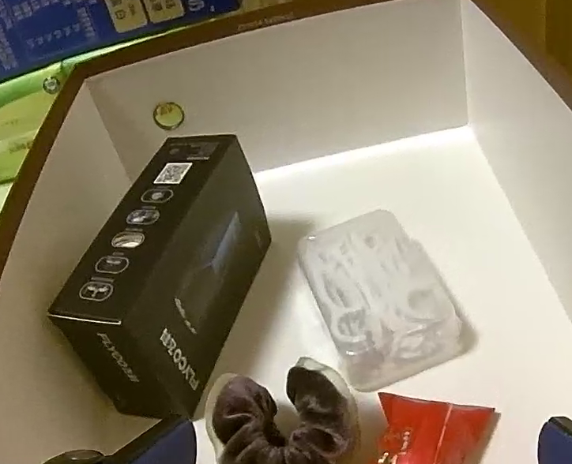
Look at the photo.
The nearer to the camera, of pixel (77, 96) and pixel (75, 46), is pixel (77, 96).
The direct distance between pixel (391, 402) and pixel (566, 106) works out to 14 cm.
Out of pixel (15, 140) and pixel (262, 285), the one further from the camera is pixel (15, 140).
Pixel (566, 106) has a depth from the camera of 22 cm.
